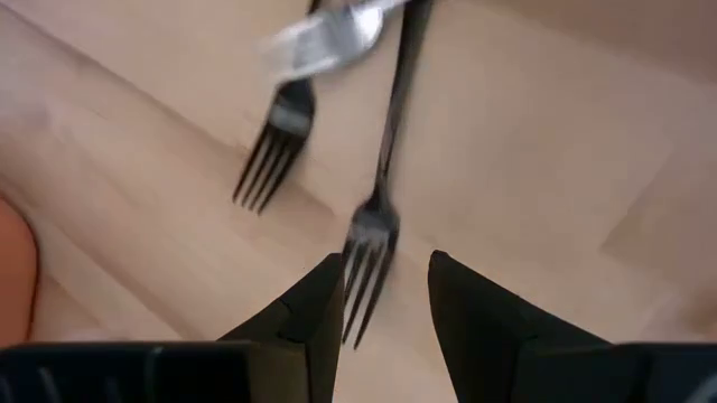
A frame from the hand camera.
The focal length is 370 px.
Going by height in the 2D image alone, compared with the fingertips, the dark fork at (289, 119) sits higher.
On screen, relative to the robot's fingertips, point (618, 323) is lower.
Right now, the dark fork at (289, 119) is 11 cm from the gripper tips.
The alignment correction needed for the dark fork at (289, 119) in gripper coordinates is 4 cm left and 3 cm up.
